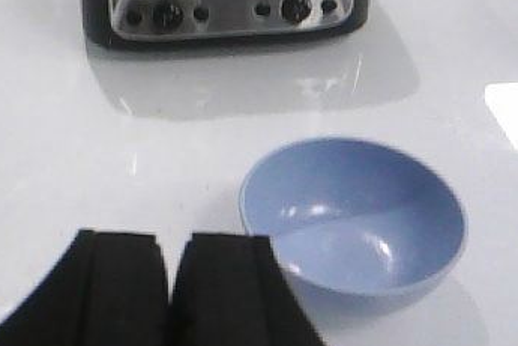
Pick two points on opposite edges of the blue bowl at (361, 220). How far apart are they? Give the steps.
Real size ≈ 13.2 cm
Edge pixels: (245, 181), (459, 252)
Size in the image = √((459 - 245)² + (252 - 181)²) = 225 px
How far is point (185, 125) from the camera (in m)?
0.60
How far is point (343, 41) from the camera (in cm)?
69.2
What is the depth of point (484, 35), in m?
0.69
